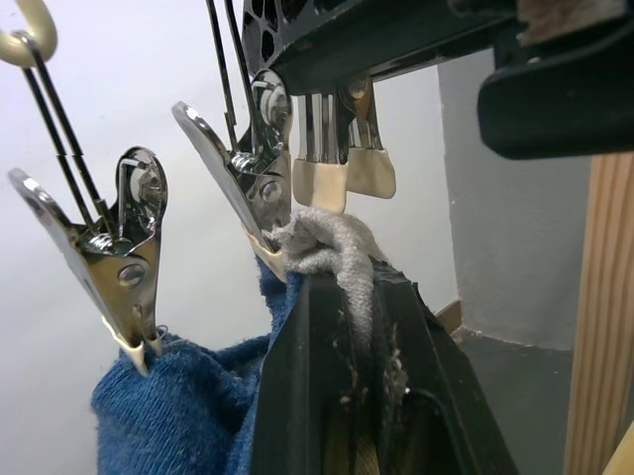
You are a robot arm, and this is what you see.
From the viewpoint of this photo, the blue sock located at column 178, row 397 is 91 mm away.
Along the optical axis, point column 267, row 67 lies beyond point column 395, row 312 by 30 mm.
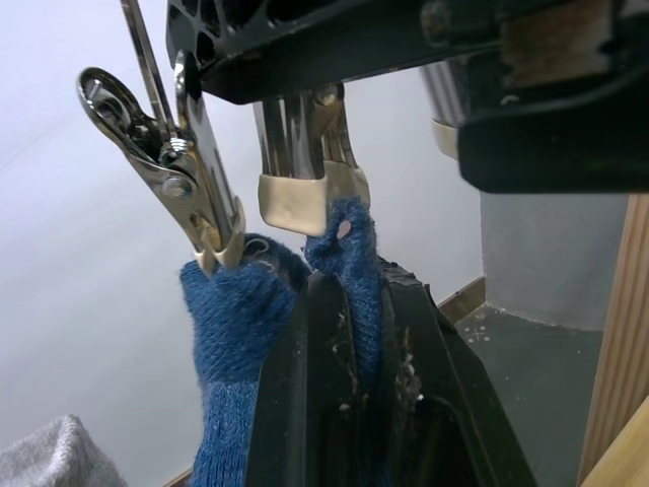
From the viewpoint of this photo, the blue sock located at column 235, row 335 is 92 mm away.
